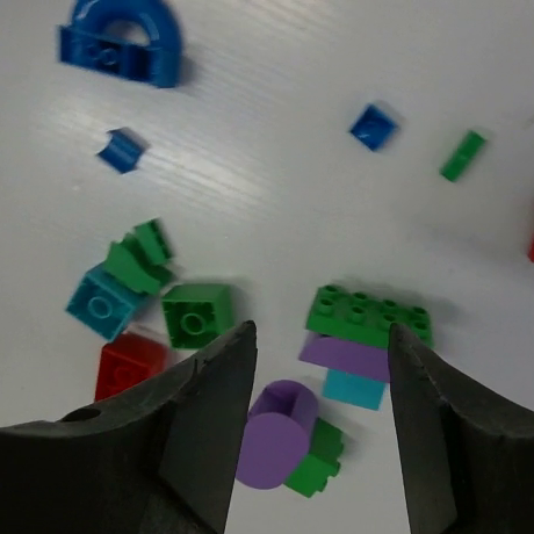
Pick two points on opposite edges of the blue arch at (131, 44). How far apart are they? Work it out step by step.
True span ~ 5.3 cm
Edges: (58, 44), (181, 44)
Apparent span = 181 - 58 = 123 px
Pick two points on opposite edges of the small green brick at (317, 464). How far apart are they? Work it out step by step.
True span ~ 4.3 cm
Edges: (303, 493), (336, 427)
Apparent span = sqrt((336 - 303)**2 + (493 - 427)**2) = 74 px
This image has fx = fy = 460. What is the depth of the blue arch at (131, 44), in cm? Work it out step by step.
Depth = focal length * true span / apparent span = 460 * 5.3 / 123 = 19.8 cm
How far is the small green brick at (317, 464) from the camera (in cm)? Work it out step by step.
Depth = focal length * true span / apparent span = 460 * 4.3 / 74 = 26.7 cm
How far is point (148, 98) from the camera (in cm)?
22.3
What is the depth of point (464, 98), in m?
0.205
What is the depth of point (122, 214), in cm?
25.0
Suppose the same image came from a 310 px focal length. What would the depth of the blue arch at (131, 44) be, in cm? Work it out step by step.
Depth = focal length * true span / apparent span = 310 * 5.3 / 123 = 13.4 cm
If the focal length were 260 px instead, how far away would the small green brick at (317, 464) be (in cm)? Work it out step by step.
Depth = focal length * true span / apparent span = 260 * 4.3 / 74 = 15.1 cm
